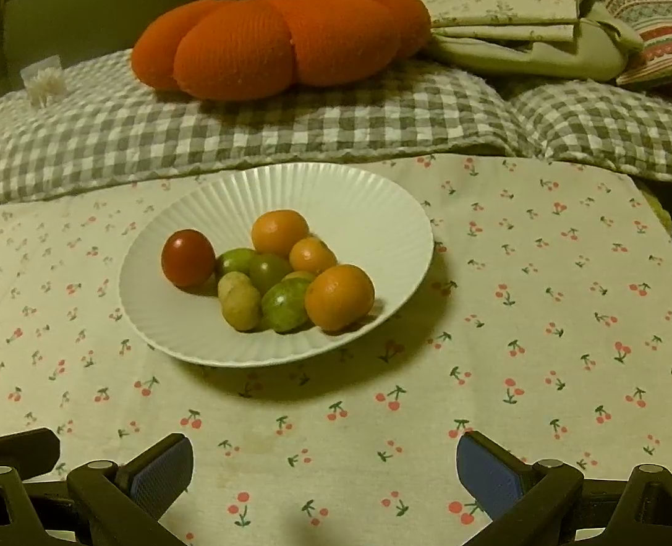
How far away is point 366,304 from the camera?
23.2 cm

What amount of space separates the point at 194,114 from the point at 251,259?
9.82 inches

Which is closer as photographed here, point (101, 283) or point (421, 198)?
point (101, 283)

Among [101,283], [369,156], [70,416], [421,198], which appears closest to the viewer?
[70,416]

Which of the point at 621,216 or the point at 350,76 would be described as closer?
the point at 621,216

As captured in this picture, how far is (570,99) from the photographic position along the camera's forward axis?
1.535ft

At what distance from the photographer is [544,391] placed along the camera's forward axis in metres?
0.240

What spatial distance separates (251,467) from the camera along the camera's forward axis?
221 mm

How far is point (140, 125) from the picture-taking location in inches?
18.48

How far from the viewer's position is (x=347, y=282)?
23.1 centimetres

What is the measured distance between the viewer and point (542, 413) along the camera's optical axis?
22.9 centimetres

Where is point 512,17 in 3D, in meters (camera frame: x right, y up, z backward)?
(0.226, 0.337, -0.501)

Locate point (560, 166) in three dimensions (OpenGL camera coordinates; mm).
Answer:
(212, 106, -394)

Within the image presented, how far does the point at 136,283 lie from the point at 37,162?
331 millimetres

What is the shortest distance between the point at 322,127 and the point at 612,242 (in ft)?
0.954

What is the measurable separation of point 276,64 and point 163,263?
9.56 inches

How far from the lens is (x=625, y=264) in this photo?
0.307 meters

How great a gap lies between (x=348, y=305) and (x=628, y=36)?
51.2 centimetres

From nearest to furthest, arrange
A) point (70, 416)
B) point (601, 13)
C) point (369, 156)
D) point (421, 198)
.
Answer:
point (70, 416), point (421, 198), point (369, 156), point (601, 13)

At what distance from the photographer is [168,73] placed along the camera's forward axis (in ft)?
1.475

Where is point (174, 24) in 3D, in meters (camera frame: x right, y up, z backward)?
(-0.179, 0.287, -0.446)

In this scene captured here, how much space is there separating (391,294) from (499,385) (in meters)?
0.082
